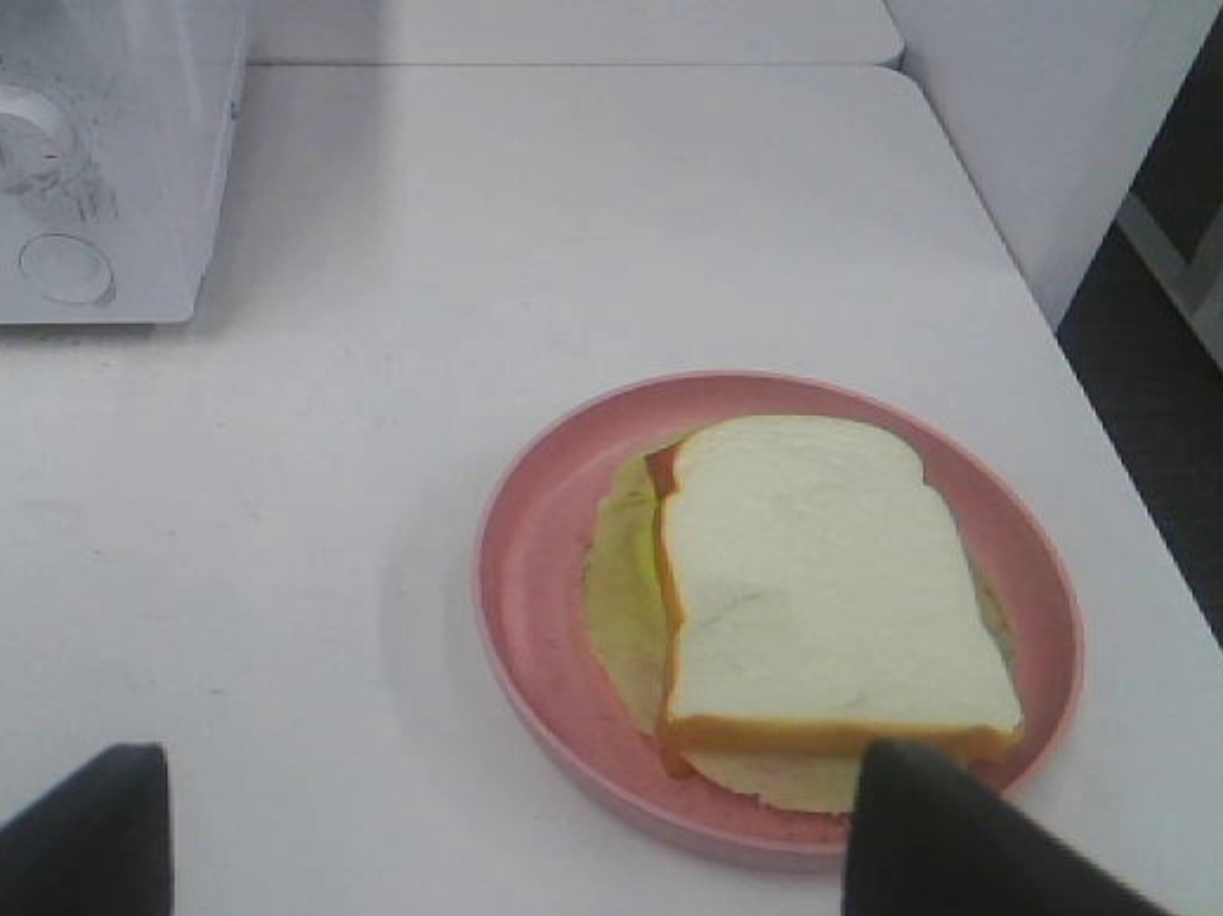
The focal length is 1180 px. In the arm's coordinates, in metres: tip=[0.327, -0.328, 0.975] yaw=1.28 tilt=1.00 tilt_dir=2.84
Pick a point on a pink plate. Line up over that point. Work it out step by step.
Pink plate: at (520, 591)
Spot straight below the gripper: below the image
Error right in the image ≈ 0.015 m
Error up in the image ≈ 0.188 m
Image right, in the arm's axes = (cos(yaw), sin(yaw)) = (cos(1.28), sin(1.28)) = (0.287, 0.958)
Image up, in the arm's axes = (-sin(yaw), cos(yaw)) = (-0.958, 0.287)
Move = error right · image right + error up · image up = 0.015 · (0.287, 0.958) + 0.188 · (-0.958, 0.287) = (-0.176, 0.068) m
Target = tip + move = (0.327, -0.328) + (-0.176, 0.068) = (0.151, -0.260) m
Length of the move = √((-0.176)² + 0.068²) = 0.189 m
Lined up before moving (within 0.02 m)? 0.189 ≥ 0.02, so no
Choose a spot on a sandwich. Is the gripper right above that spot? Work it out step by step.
Sandwich: at (822, 581)
Spot straight below the gripper: below the image
Error right in the image ≈ 0.111 m
Error up in the image ≈ 0.165 m
Image right, in the arm's axes = (cos(yaw), sin(yaw)) = (cos(1.28), sin(1.28)) = (0.287, 0.958)
Image up, in the arm's axes = (-sin(yaw), cos(yaw)) = (-0.958, 0.287)
Move = error right · image right + error up · image up = 0.111 · (0.287, 0.958) + 0.165 · (-0.958, 0.287) = (-0.126, 0.154) m
Target = tip + move = (0.327, -0.328) + (-0.126, 0.154) = (0.201, -0.174) m
Length of the move = √((-0.126)² + 0.154²) = 0.199 m
Lined up (within 0.02 m)? 0.199 ≥ 0.02, so no
